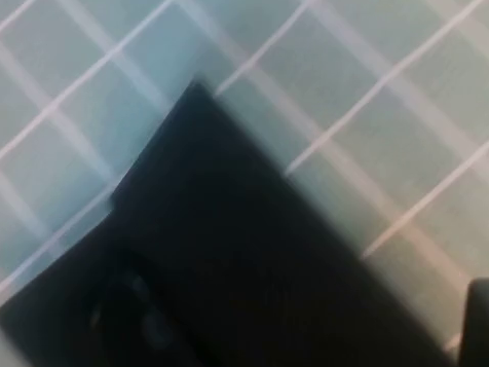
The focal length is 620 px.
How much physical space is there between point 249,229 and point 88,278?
0.07 m

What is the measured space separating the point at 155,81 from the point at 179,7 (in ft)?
0.13

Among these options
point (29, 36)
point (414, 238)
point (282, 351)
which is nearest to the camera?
point (282, 351)

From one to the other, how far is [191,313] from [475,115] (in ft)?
0.50

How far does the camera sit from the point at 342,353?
20.7 cm

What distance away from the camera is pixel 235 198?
0.22 meters

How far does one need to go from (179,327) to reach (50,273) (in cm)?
5.4

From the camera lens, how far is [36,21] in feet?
1.08

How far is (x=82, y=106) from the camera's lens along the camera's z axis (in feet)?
1.03

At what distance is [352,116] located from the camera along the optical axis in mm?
284

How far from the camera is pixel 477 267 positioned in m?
0.26

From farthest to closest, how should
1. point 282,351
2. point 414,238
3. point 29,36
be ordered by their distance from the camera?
1. point 29,36
2. point 414,238
3. point 282,351

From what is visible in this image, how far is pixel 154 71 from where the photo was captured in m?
0.31

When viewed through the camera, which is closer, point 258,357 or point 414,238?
point 258,357

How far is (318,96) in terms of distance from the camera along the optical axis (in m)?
0.29

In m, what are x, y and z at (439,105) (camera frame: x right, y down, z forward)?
(0.087, -0.035, 0.277)

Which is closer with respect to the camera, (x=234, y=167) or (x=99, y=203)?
(x=234, y=167)

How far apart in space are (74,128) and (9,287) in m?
0.08

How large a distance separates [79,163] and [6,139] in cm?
4.2

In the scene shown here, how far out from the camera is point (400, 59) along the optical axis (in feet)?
0.94

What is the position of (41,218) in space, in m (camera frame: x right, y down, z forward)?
(-0.098, 0.017, 0.308)

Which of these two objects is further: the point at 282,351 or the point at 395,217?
the point at 395,217

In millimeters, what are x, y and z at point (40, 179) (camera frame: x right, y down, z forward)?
(-99, -2, 312)
